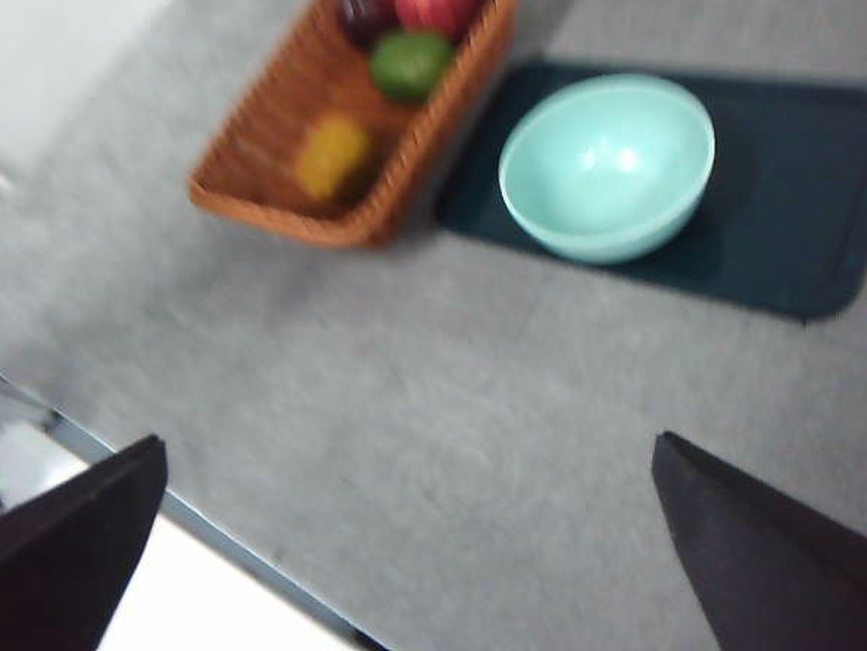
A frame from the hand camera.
**Question:** What lateral offset do the fingertips have to make up to be aligned with the dark flat plate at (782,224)? Answer in a sentence.
**Answer:** Taken left-right from the claw, the dark flat plate is located 21.4 cm right.

**Question:** How far is the dark flat plate in front of your fingers, counting only the direction they point? Answer in a sentence.
**Answer:** Looking down the gripper's axis, the fingertips are behind the dark flat plate by 26.7 cm.

**Question:** What's the left-right separation from the fingertips to the yellowish fruit? Answer in a sentence.
**Answer:** In the left-right direction, the yellowish fruit is displaced from the claw by 5.5 cm left.

**Question:** How far does the mint-teal bowl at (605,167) sit from the gripper fingertips? Answer in a sentence.
**Answer:** Distance from the claw tips to the mint-teal bowl is estimated at 35.9 cm.

**Question:** Would the hand remain short of the yellowish fruit following a 20 cm forward move along its axis? Answer yes or no.
**Answer:** Yes.

